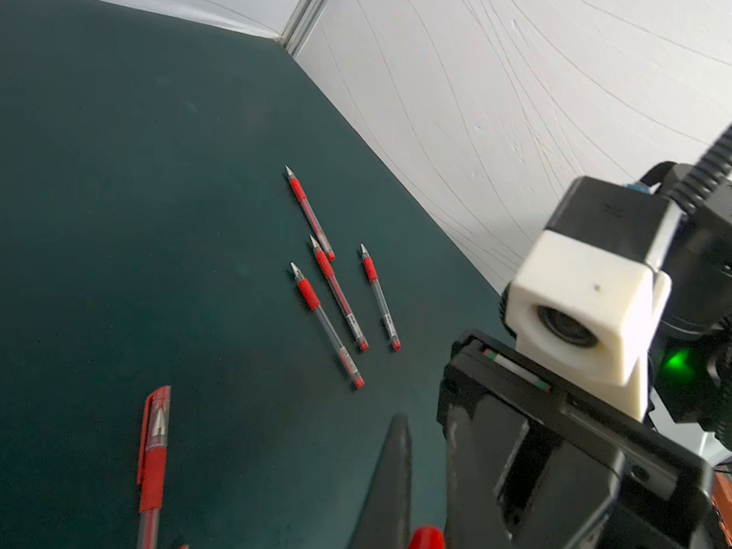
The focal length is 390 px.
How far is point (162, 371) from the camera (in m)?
0.26
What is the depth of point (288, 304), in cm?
36.3
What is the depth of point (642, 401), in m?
0.14
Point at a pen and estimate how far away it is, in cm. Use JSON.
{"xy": [318, 252], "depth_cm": 42.8}
